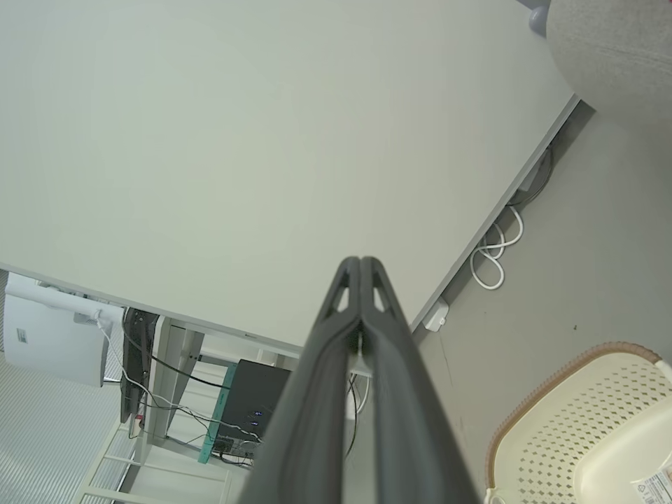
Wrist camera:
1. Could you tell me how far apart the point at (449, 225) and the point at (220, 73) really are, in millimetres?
Approximately 569 millimetres
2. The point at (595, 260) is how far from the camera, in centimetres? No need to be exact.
Approximately 56 centimetres
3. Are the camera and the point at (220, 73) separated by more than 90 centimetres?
No
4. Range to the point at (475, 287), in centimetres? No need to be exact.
Approximately 87 centimetres
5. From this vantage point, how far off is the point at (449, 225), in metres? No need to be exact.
Approximately 0.80 metres
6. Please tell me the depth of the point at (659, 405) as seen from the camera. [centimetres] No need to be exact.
Approximately 38 centimetres
